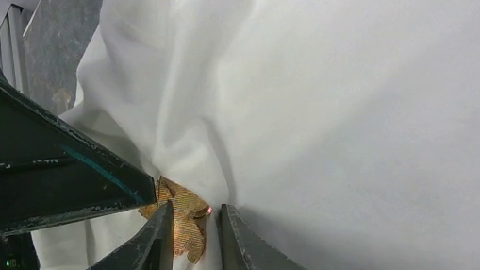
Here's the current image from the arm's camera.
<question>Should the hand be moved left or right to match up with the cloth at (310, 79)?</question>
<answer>right</answer>
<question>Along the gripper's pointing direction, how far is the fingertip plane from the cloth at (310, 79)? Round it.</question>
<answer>3 centimetres</answer>
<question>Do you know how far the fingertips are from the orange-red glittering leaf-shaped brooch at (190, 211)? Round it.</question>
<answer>1 centimetre</answer>
